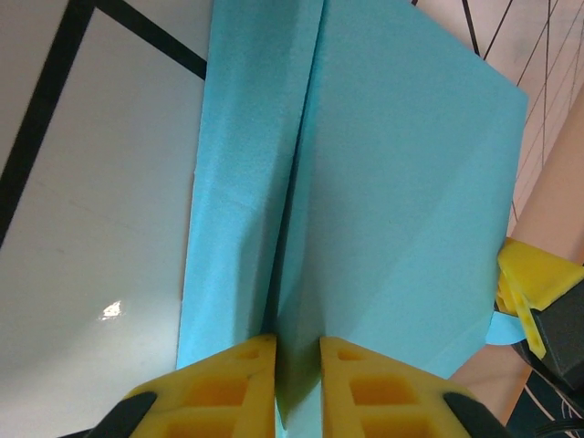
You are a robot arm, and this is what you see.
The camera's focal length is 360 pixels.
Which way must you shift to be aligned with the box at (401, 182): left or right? right
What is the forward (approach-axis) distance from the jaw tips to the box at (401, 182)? approximately 4.7 cm
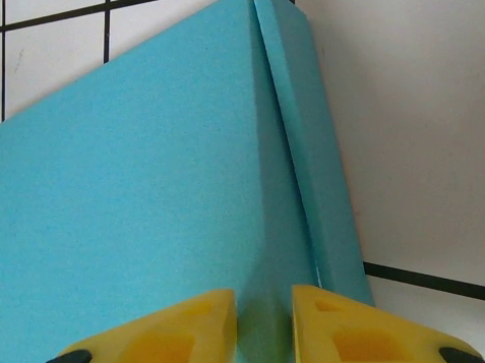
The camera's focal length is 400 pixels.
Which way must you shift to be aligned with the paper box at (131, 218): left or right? left
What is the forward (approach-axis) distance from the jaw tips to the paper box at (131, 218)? approximately 3.8 cm
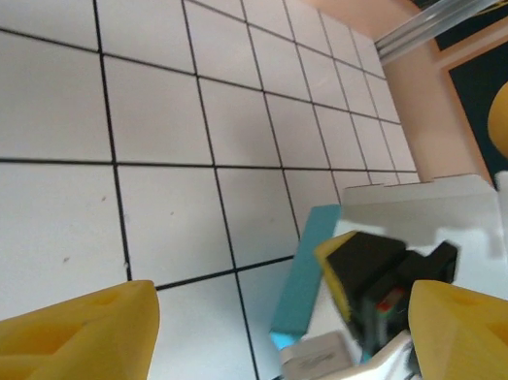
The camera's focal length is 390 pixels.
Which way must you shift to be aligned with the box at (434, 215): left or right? right
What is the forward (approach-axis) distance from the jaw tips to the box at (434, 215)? approximately 22.2 cm
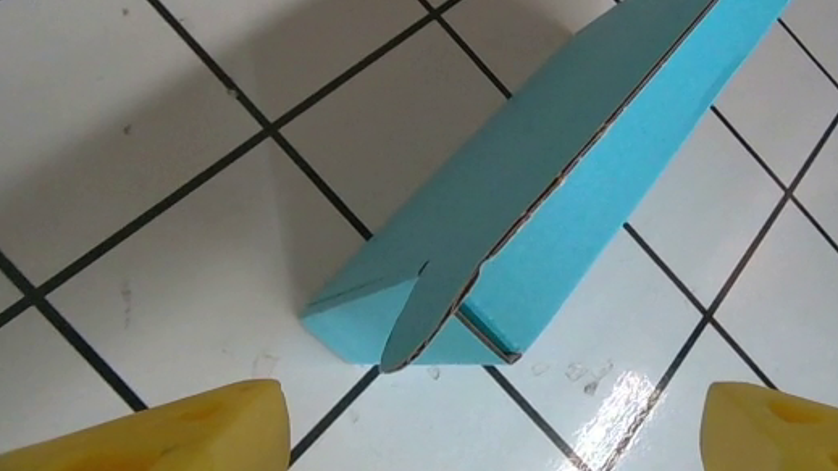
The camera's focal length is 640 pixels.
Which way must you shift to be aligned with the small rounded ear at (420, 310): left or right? left
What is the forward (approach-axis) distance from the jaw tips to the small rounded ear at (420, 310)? approximately 3.0 cm
